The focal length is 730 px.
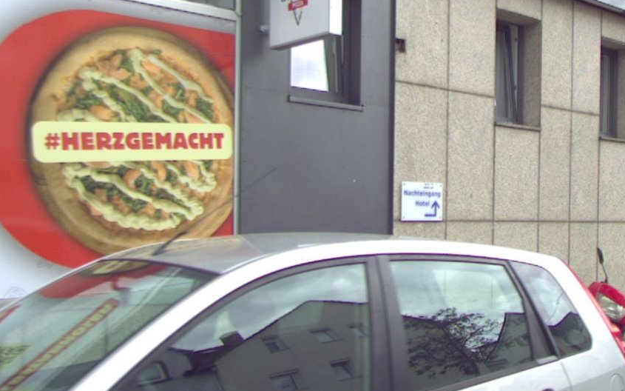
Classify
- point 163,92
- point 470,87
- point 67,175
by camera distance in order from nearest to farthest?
point 67,175 → point 163,92 → point 470,87

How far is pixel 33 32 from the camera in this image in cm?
576

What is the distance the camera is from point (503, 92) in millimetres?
9491

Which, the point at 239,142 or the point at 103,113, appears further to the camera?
the point at 239,142

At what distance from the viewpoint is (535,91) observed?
911 centimetres

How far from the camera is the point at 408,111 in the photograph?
25.5ft

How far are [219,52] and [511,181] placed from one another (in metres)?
3.97

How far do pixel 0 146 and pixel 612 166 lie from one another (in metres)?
7.76

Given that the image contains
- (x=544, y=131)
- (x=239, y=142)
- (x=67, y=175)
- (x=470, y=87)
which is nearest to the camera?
(x=67, y=175)

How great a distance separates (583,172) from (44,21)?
6831 millimetres

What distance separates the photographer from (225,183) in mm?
6666

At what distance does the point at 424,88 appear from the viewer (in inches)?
310

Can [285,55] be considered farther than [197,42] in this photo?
Yes

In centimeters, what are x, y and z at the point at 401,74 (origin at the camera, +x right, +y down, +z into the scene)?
(96, -122, 769)

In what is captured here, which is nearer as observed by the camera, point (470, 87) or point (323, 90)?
point (323, 90)

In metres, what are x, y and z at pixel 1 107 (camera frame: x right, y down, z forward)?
(-2.24, -0.61, 5.61)

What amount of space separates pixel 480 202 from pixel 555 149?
1.56 meters

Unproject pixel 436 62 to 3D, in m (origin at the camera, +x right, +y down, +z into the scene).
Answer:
(1.37, -1.40, 8.02)

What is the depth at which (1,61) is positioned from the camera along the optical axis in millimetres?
5618

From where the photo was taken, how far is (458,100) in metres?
8.19

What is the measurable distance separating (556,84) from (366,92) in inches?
122

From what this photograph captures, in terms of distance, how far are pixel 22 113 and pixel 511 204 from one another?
5487 millimetres

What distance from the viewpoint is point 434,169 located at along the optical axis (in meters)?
7.99
